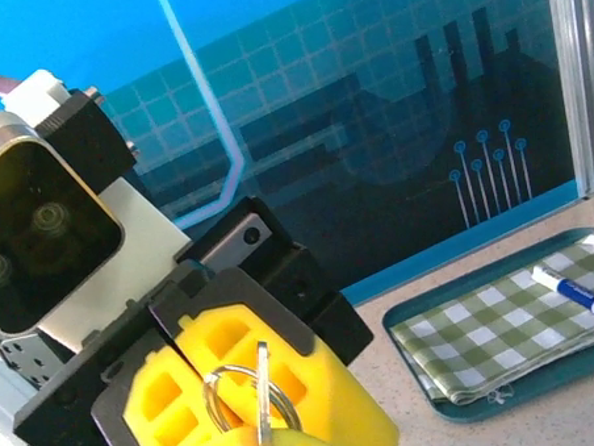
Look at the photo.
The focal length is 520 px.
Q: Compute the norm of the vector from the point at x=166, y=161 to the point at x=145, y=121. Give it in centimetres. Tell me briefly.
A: Somewhere around 5.8 cm.
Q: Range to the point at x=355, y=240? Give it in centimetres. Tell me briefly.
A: 80.9 cm, roughly.
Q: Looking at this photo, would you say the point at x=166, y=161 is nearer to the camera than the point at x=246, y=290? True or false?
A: false
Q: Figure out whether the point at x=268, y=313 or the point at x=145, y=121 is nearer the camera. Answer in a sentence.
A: It looks like the point at x=268, y=313 is nearer.
